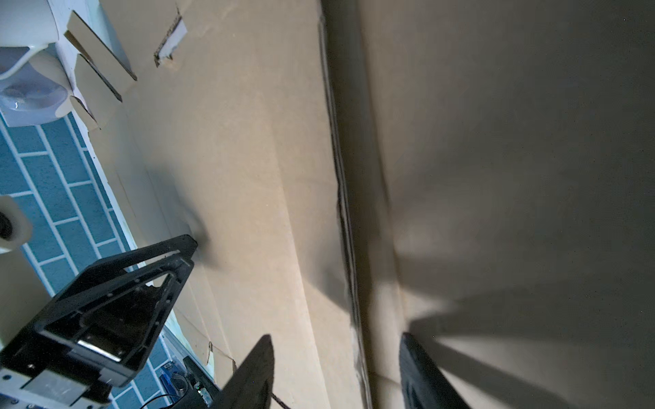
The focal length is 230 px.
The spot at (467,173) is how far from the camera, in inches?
2.5
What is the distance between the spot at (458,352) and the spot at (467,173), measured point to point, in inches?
2.4
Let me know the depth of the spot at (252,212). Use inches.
5.3
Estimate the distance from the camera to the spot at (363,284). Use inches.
4.0
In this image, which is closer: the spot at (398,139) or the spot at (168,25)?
spot at (398,139)
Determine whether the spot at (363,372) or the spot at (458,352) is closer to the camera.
spot at (458,352)
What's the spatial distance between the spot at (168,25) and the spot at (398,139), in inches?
5.9
